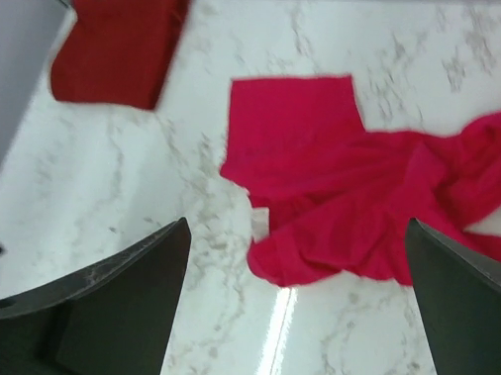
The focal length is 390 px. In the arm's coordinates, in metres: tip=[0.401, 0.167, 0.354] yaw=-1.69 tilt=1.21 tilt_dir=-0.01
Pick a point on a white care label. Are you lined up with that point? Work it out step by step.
White care label: at (258, 213)
Going straight down, the gripper lands at: (377, 282)
Error right in the image: about -0.146 m
Error up in the image: about 0.091 m
Image right, in the arm's axes = (cos(yaw), sin(yaw)) = (cos(-1.69), sin(-1.69)) = (-0.119, -0.993)
Image up, in the arm's axes = (-sin(yaw), cos(yaw)) = (0.993, -0.119)
Move = error right * image right + error up * image up = -0.146 * (-0.119, -0.993) + 0.091 * (0.993, -0.119) = (0.108, 0.134) m
Goal = tip + move = (0.401, 0.167) + (0.108, 0.134) = (0.509, 0.301) m
Distance to move = sqrt(0.108^2 + 0.134^2) = 0.172 m
Lined up (within 0.02 m)? 0.172 >= 0.02, so no
